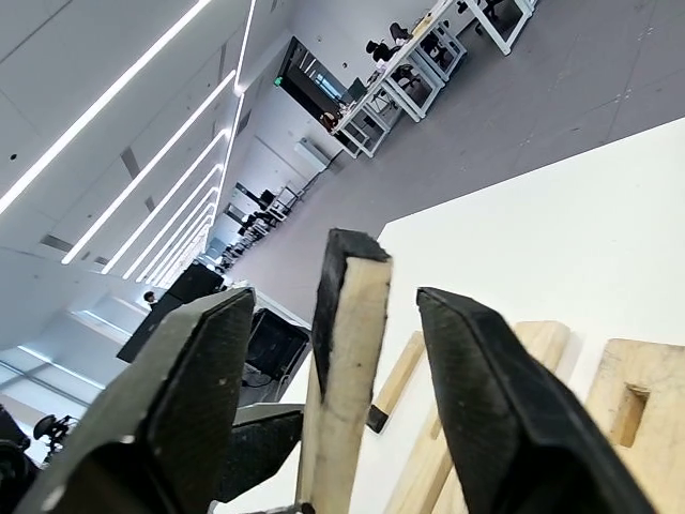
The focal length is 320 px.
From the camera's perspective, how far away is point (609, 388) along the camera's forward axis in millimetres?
203

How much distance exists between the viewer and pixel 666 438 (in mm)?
168

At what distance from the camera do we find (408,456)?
32.7 cm

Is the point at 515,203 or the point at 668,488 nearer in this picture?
the point at 668,488

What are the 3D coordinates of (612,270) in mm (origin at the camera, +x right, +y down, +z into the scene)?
(229, -7, 272)

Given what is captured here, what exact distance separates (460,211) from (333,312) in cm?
50.9

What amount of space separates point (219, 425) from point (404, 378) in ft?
1.115

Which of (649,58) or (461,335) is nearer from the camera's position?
(461,335)

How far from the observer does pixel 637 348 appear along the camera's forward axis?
203 mm

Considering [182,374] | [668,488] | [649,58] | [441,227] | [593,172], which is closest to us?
[182,374]

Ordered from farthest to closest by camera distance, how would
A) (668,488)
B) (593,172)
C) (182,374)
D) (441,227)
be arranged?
1. (441,227)
2. (593,172)
3. (668,488)
4. (182,374)

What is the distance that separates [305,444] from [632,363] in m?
0.221

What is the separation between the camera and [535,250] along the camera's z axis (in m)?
0.353

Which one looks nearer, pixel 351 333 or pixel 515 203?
pixel 351 333

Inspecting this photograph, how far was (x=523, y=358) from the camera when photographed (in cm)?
6.5

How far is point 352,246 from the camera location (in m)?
0.076

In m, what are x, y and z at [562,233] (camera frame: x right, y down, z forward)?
(0.232, -0.046, 0.337)

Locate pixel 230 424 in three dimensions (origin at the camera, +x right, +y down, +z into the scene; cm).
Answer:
(-2.7, 3.7, 8.2)

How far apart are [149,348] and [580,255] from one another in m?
0.357

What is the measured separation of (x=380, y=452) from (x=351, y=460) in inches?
12.51

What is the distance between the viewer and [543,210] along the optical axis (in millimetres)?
377

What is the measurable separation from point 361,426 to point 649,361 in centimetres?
21.6

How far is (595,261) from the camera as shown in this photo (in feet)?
0.947
